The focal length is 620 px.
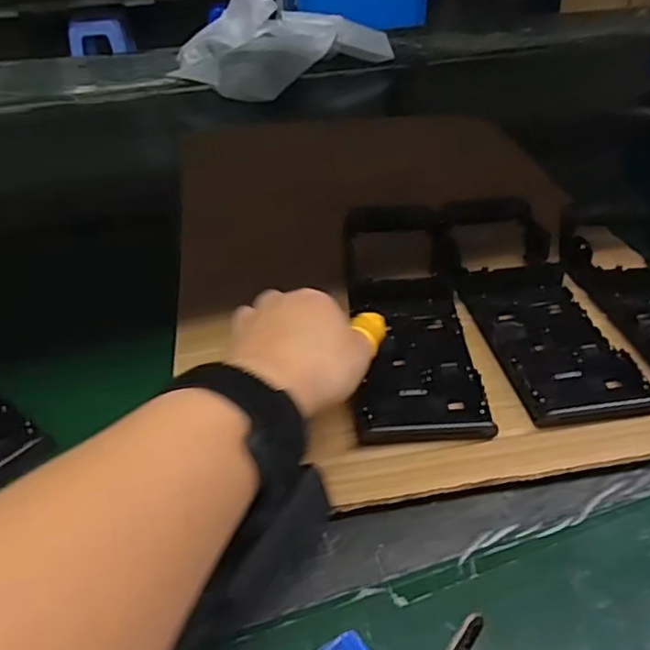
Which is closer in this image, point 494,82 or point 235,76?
point 235,76

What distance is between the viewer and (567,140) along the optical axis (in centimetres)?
103.0

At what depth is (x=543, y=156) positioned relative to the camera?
105.3 cm

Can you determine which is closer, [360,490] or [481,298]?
[360,490]

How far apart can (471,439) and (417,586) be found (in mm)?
88

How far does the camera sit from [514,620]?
10.61 inches

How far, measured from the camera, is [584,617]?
27.0 centimetres

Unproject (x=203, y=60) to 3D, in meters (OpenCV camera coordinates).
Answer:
(-0.190, -0.415, 0.966)

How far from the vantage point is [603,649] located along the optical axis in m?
0.261

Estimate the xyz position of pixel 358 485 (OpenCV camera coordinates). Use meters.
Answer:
(0.017, 0.082, 0.318)

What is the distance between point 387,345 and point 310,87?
82.2cm

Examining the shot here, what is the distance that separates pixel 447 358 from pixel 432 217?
0.471ft

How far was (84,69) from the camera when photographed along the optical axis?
1.205 metres

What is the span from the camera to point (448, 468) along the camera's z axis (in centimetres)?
32.5

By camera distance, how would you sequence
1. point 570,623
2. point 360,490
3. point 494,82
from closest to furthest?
point 570,623 < point 360,490 < point 494,82

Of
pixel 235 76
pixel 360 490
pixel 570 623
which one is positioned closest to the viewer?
pixel 570 623

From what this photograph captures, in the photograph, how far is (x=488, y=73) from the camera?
1.059 metres

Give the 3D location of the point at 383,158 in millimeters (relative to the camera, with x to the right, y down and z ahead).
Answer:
(69, -196, 724)

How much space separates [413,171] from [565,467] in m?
0.475

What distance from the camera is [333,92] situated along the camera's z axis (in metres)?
1.109

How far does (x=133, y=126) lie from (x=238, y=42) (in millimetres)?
212

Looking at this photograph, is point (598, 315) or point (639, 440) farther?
point (598, 315)
